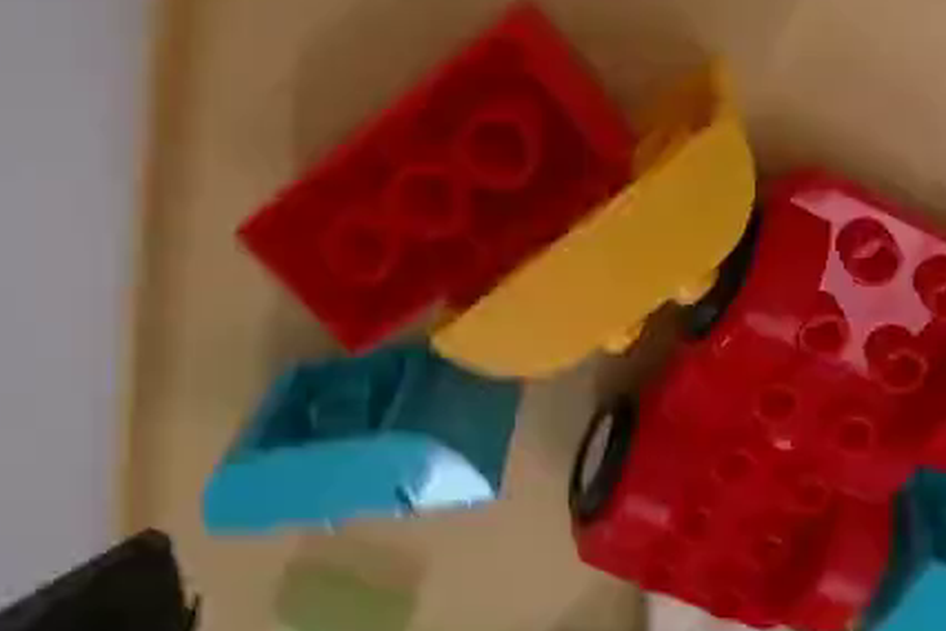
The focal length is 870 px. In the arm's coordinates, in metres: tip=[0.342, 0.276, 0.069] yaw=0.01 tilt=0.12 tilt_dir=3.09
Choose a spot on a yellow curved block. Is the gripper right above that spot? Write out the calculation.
Yellow curved block: pixel (616, 241)
Spot straight below the gripper: (631, 319)
Offset right in the image ≈ -0.003 m
Offset up in the image ≈ 0.014 m
Image right, in the arm's axes = (cos(yaw), sin(yaw)) = (cos(0.01), sin(0.01)) = (1.000, 0.010)
Image up, in the arm's axes = (-sin(yaw), cos(yaw)) = (-0.010, 1.000)
Move = offset right × image right + offset up × image up = -0.003 × (1.000, 0.010) + 0.014 × (-0.010, 1.000) = (-0.003, 0.014) m
New position = tip + move = (0.342, 0.276) + (-0.003, 0.014) = (0.339, 0.290) m
Length of the move = √((-0.003)² + 0.014²) = 0.014 m
Lined up (within 0.02 m)? 0.014 < 0.02, so yes
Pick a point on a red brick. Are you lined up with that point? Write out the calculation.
Red brick: pixel (447, 181)
Spot straight below the gripper: (631, 319)
Offset right in the image ≈ -0.032 m
Offset up in the image ≈ 0.022 m
Image right, in the arm's axes = (cos(yaw), sin(yaw)) = (cos(0.01), sin(0.01)) = (1.000, 0.010)
Image up, in the arm's axes = (-sin(yaw), cos(yaw)) = (-0.010, 1.000)
Move = offset right × image right + offset up × image up = -0.032 × (1.000, 0.010) + 0.022 × (-0.010, 1.000) = (-0.032, 0.022) m
New position = tip + move = (0.342, 0.276) + (-0.032, 0.022) = (0.310, 0.298) m
Length of the move = √((-0.032)² + 0.022²) = 0.039 m
Lined up (within 0.02 m)? 0.039 ≥ 0.02, so no
